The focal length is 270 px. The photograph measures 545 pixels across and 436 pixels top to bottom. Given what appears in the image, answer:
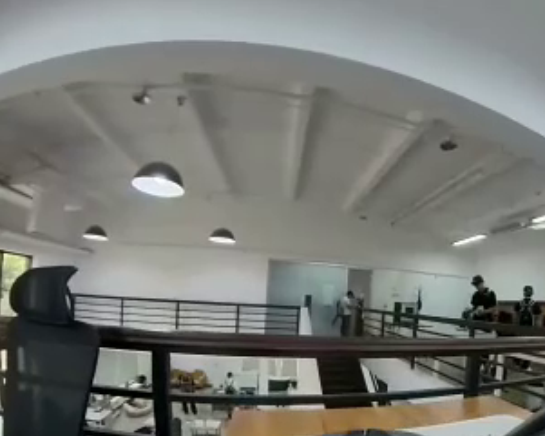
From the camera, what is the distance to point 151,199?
687.6 centimetres

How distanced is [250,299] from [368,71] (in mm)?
5917

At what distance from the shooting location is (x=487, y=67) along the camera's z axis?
1.233m

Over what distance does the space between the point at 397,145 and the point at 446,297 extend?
12.257 feet

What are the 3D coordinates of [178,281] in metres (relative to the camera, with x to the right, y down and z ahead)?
(-2.254, 1.393, 6.528)

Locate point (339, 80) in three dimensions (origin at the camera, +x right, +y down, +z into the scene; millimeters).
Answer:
(275, -655, 1265)

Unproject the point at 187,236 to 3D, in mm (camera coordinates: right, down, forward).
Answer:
(-1969, 370, 6616)

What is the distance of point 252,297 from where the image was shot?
6.430m

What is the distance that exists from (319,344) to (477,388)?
746mm

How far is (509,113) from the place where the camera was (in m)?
1.111

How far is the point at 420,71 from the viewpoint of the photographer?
1.152 m

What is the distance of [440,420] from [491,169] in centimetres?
434.9

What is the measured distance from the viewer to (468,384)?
79.3cm

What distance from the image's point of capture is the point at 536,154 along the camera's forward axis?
120.9 cm

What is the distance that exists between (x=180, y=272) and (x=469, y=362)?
6.541 metres

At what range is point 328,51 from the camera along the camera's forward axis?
1.157m

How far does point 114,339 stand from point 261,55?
4.066 ft

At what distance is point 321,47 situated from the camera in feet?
3.824
